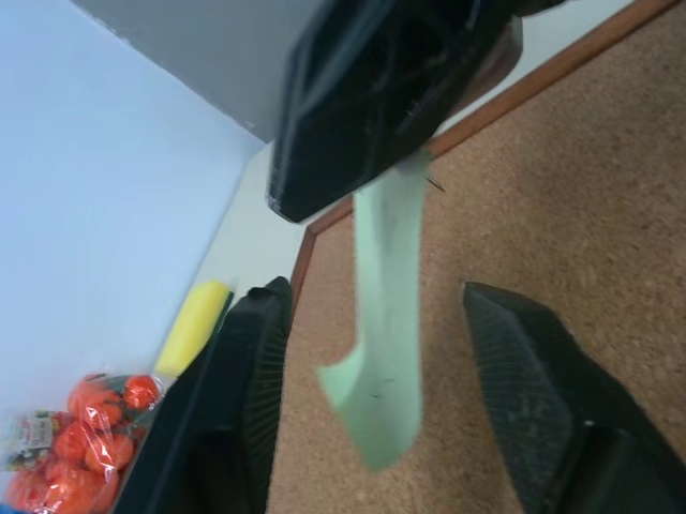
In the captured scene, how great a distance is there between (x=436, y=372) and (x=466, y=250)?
56mm

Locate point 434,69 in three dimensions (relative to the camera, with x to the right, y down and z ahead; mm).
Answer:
(14, -30, 66)

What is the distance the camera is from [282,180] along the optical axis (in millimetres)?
75

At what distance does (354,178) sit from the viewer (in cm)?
7.4

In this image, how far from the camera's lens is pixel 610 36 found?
179 millimetres

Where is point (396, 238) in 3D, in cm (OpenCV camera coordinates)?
(1.3, -0.5, 10.1)

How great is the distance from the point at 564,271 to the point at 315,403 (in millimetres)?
133

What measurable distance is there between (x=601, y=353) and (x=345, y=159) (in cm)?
9.6

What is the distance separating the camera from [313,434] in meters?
0.203

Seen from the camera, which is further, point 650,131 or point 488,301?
point 650,131

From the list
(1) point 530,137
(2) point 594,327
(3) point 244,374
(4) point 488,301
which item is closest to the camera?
(3) point 244,374

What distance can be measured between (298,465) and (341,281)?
106 millimetres

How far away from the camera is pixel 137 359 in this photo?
1.851 feet

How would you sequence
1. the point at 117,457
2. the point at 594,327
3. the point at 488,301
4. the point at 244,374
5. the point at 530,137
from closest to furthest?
1. the point at 244,374
2. the point at 488,301
3. the point at 594,327
4. the point at 530,137
5. the point at 117,457

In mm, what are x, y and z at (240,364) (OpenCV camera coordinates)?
(-16, 17, 67)

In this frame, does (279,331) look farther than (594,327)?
No

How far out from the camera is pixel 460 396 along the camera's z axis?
0.147 meters

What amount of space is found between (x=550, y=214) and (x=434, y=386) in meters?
0.078

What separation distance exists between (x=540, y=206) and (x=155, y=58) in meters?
0.734

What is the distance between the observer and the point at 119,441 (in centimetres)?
42.1

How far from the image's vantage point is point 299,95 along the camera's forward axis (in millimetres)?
68

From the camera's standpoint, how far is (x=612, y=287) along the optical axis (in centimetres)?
12.5

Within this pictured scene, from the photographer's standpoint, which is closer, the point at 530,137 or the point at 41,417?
the point at 530,137
